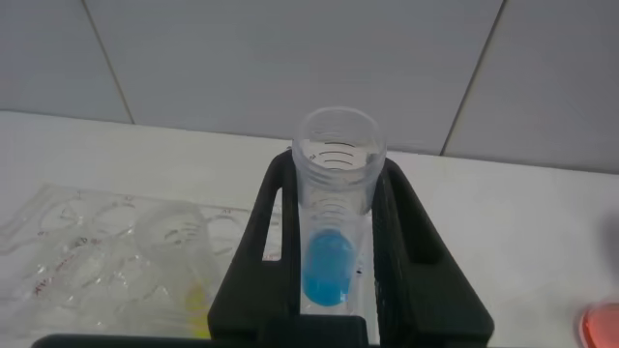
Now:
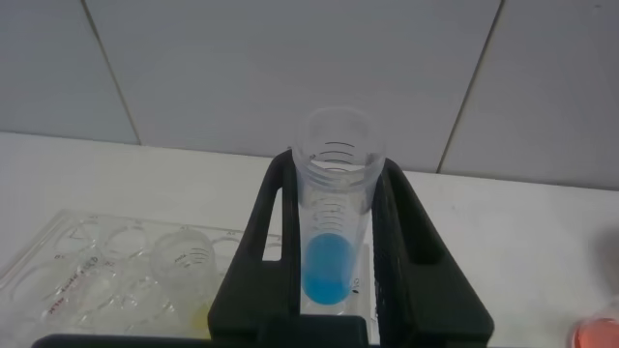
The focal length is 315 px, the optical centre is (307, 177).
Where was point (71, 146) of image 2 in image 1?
[57, 120]
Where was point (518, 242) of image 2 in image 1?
[524, 226]
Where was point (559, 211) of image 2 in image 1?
[564, 196]
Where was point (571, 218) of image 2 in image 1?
[576, 204]
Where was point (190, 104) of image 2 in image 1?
[184, 77]
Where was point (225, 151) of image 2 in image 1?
[221, 128]
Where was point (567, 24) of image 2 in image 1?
out of view
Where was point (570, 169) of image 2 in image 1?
[577, 154]
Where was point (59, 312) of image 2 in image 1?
[45, 293]
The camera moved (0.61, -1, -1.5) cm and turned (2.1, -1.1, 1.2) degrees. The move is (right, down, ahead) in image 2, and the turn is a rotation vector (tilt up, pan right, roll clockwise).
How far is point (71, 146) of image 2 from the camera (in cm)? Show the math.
Same point in image 1: (57, 120)
Lens distortion: small
With the camera's turn undone = (57, 120) rotated by (-2.1, 1.1, -1.2) degrees = (67, 138)
Parallax in y = 138 − 146 = -8 px, too small to triangulate
Depth ≈ 42.9 cm
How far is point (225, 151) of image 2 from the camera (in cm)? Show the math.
Same point in image 1: (221, 128)
Lens distortion: small
With the camera's turn undone = (221, 128) rotated by (-2.1, 1.1, -1.2) degrees = (227, 142)
Parallax in y = 142 − 151 = -9 px, too small to triangulate
Depth ≈ 41.9 cm
